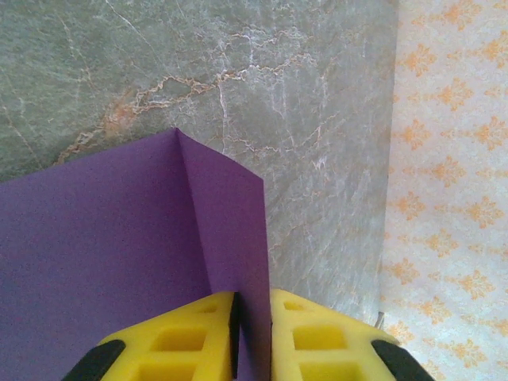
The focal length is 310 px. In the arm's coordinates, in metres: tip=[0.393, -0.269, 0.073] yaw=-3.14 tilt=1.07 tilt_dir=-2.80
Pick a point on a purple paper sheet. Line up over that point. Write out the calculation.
Purple paper sheet: pixel (122, 234)
Going straight down, the gripper lands at: (140, 272)
Offset right in the image: about -0.006 m
Offset up in the image: about 0.017 m
Image right, in the arm's axes = (cos(yaw), sin(yaw)) = (cos(-3.14), sin(-3.14)) = (-1.000, -0.002)
Image up, in the arm's axes = (-sin(yaw), cos(yaw)) = (0.002, -1.000)
Move = offset right * image right + offset up * image up = -0.006 * (-1.000, -0.002) + 0.017 * (0.002, -1.000) = (0.006, -0.017) m
Target = tip + move = (0.393, -0.269) + (0.006, -0.017) = (0.399, -0.286) m
Length of the move = sqrt(0.006^2 + (-0.017)^2) = 0.018 m
Already lined up (within 0.02 m)? 0.018 < 0.02, so yes
